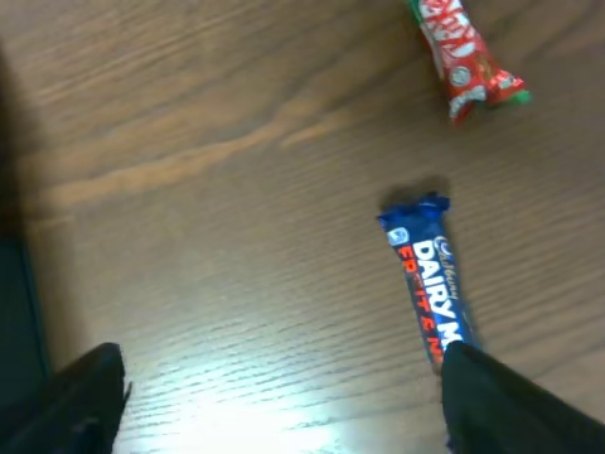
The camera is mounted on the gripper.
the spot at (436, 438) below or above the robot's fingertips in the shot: Below
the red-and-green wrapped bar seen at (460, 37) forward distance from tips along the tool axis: 6 inches
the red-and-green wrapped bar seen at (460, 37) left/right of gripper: Right
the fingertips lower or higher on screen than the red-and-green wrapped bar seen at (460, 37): Lower
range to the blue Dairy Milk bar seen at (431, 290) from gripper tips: 5 inches
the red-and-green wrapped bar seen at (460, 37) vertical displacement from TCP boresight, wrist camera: Up by 3 inches
